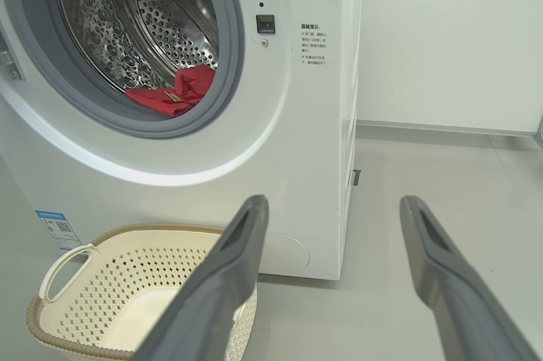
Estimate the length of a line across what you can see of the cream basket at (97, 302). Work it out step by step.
Real size ≈ 21.1 cm
Edge pixels: (62, 351), (155, 224)
Size in pixels = sqrt((155 - 62)^2 + (351 - 224)^2) = 157 px
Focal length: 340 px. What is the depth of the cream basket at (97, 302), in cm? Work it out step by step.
Distance from the camera = focal length * real size / size in pixels = 340 * 21.1 / 157 = 45.7 cm
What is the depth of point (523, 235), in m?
0.715
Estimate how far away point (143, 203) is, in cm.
53.2
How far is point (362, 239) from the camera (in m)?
0.702
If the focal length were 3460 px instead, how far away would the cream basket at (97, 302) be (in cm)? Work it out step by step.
Distance from the camera = focal length * real size / size in pixels = 3460 * 21.1 / 157 = 465.0 cm
